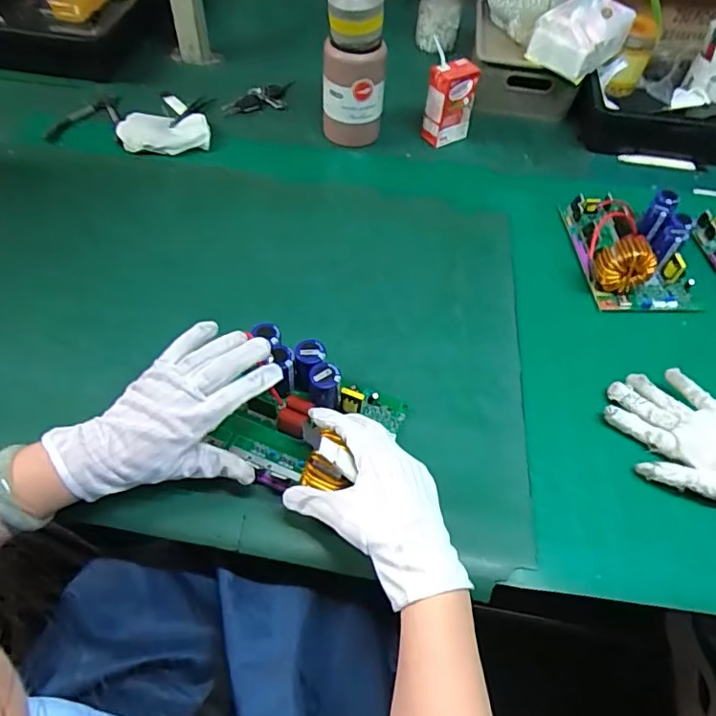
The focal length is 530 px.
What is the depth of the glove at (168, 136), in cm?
77.2
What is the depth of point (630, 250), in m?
0.656
